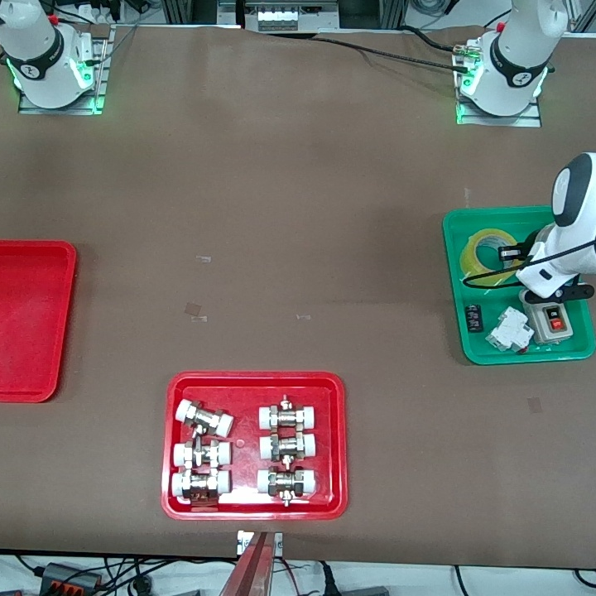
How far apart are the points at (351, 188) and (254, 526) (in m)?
0.722
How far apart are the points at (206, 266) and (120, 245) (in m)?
0.193
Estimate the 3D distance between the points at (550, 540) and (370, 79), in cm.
104.4
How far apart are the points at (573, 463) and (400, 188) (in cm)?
64.9
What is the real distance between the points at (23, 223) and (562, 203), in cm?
103.9
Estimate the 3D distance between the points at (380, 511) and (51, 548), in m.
0.594
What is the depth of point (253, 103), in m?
1.265
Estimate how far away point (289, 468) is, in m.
0.975
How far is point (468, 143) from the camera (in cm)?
123.4
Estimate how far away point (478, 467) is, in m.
1.009
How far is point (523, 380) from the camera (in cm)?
106.0
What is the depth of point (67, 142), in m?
1.240
